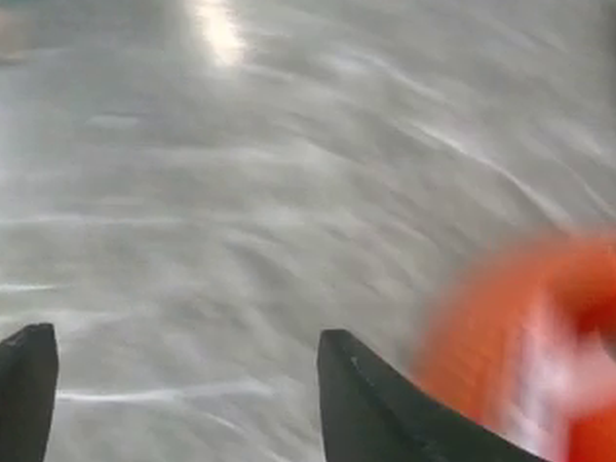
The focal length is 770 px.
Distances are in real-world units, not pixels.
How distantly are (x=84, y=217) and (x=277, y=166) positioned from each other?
0.088 metres

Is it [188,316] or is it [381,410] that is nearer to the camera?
[381,410]

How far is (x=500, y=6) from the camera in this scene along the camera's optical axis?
1.152 feet

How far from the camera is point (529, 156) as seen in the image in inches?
14.11

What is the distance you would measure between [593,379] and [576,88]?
0.146 metres

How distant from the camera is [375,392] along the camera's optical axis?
4.22 inches

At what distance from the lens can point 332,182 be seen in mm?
345

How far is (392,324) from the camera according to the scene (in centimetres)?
35.4

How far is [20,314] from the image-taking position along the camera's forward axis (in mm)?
326

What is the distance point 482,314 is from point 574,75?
0.416 ft

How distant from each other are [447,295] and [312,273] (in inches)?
2.45

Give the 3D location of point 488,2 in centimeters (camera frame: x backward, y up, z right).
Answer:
(-35.0, 10.0, 7.8)

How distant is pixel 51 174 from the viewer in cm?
32.4

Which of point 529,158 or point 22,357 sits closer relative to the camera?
point 22,357

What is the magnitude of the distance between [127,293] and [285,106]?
0.354ft

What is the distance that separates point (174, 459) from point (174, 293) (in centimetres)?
7.6

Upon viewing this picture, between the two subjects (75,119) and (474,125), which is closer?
(75,119)

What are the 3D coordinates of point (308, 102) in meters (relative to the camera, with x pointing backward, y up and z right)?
(-0.340, 0.056, 0.000)

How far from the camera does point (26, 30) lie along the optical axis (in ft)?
1.044

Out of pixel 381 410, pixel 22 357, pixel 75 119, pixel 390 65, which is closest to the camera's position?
pixel 381 410

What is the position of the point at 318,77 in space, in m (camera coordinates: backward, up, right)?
(-0.340, 0.067, 0.004)

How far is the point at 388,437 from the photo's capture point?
0.302 feet

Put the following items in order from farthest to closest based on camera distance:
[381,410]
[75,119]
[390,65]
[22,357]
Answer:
[390,65] > [75,119] > [22,357] > [381,410]
